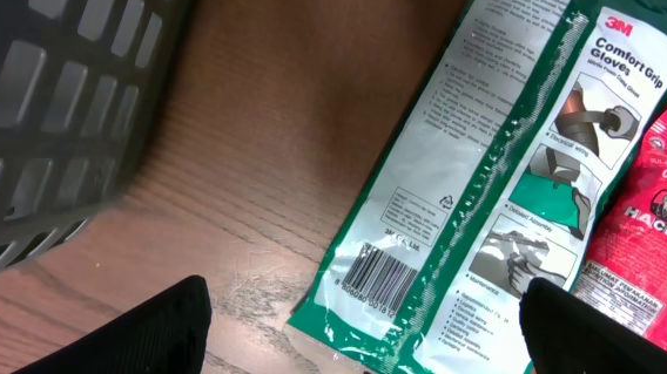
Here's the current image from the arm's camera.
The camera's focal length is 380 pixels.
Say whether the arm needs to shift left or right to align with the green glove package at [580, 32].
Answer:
right
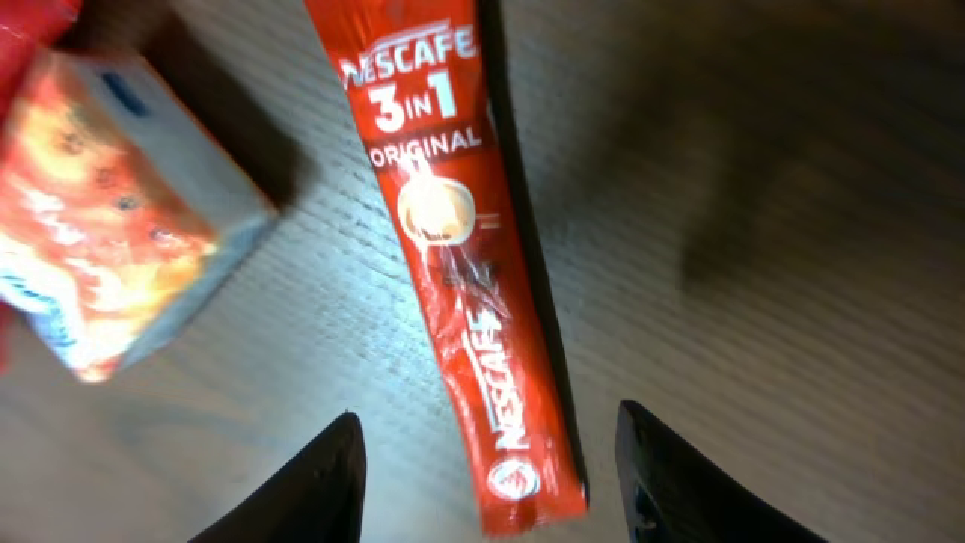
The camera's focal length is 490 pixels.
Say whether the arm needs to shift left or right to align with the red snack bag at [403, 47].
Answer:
left
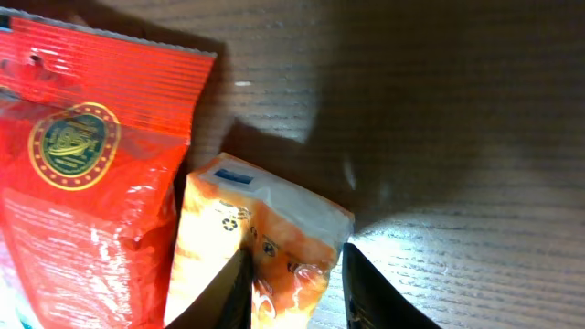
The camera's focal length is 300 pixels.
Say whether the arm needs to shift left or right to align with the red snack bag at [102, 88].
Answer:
left
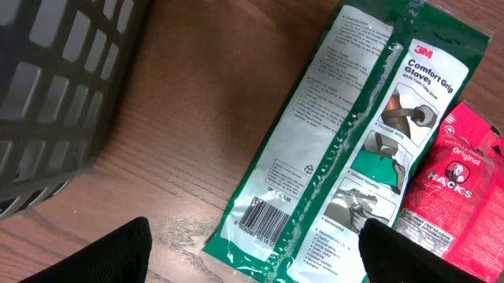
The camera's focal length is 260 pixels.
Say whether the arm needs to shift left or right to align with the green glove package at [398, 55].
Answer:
right
